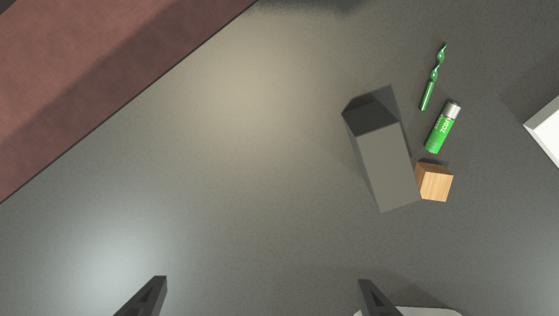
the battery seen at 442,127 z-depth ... 45.0 cm
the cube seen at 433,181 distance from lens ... 45.3 cm
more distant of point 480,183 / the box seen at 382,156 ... Point 480,183
